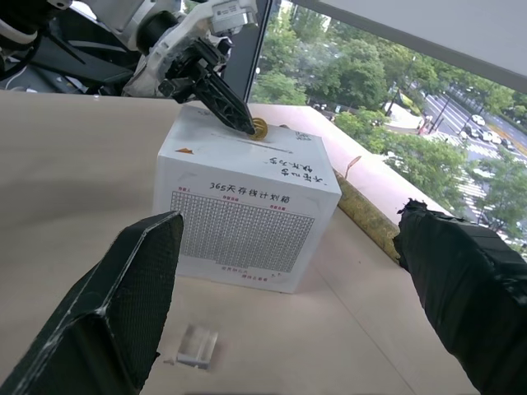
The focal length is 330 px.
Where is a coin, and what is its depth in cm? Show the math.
Position in the image: (260, 127)
Edges: (257, 140), (260, 118)
Size in the image = sqrt((260 - 257)^2 + (140 - 118)^2) = 22 px
True size: about 2.5 cm
Distance = focal length * true size / size in the image = 330 * 2.5 / 22 = 37.5 cm
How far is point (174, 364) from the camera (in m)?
0.273
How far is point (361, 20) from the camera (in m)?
0.766
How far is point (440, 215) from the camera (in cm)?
8.5
